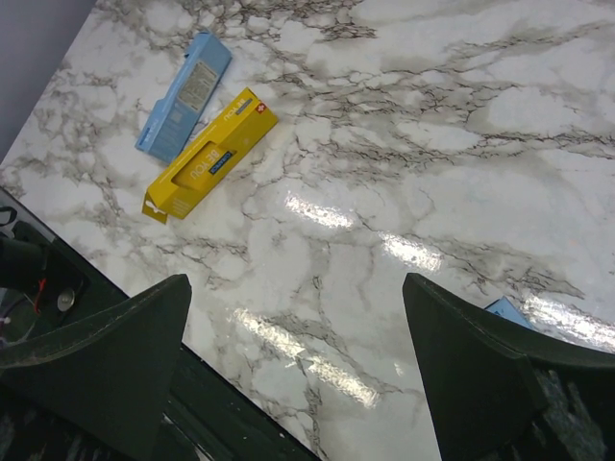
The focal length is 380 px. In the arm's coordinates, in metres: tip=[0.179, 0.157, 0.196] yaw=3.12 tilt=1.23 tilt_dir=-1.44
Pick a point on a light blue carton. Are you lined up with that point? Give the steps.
Light blue carton: at (174, 117)
Where the gripper would land if lowered vertically: (392, 321)
Offset right in the picture ≈ -0.228 m
Offset up in the picture ≈ 0.241 m
Picture right, in the arm's axes = (cos(yaw), sin(yaw)) = (cos(3.12), sin(3.12)) = (-1.000, 0.022)
Picture up, in the arm's axes = (-sin(yaw), cos(yaw)) = (-0.022, -1.000)
Move = offset right × picture right + offset up × picture up = -0.228 × (-1.000, 0.022) + 0.241 × (-0.022, -1.000) = (0.223, -0.246) m
New position = tip + move = (0.179, 0.157) + (0.223, -0.246) = (0.402, -0.089) m
Length of the move = √(0.223² + (-0.246)²) = 0.332 m
Lined up (within 0.02 m)? 0.332 ≥ 0.02, so no
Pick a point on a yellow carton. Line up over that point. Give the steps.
Yellow carton: at (246, 120)
Where the gripper would land if lowered vertically: (392, 321)
Offset right in the picture ≈ -0.125 m
Offset up in the picture ≈ 0.205 m
Picture right, in the arm's axes = (cos(yaw), sin(yaw)) = (cos(3.12), sin(3.12)) = (-1.000, 0.022)
Picture up, in the arm's axes = (-sin(yaw), cos(yaw)) = (-0.022, -1.000)
Move = offset right × picture right + offset up × picture up = -0.125 × (-1.000, 0.022) + 0.205 × (-0.022, -1.000) = (0.120, -0.208) m
New position = tip + move = (0.179, 0.157) + (0.120, -0.208) = (0.299, -0.051) m
Length of the move = √(0.120² + (-0.208)²) = 0.240 m
Lined up to begin with (within 0.02 m)? 0.240 ≥ 0.02, so no
